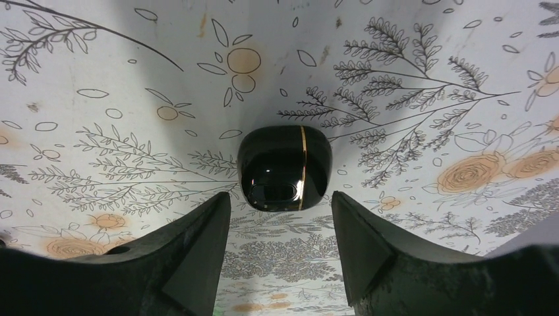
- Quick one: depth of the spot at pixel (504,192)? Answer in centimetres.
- 20 cm
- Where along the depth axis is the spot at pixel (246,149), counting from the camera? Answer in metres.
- 0.13 m
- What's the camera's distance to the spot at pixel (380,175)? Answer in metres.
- 0.17 m
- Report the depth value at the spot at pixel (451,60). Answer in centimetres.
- 12 cm
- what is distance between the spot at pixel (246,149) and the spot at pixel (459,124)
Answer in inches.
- 4 in
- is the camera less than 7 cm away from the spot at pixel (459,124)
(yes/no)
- no
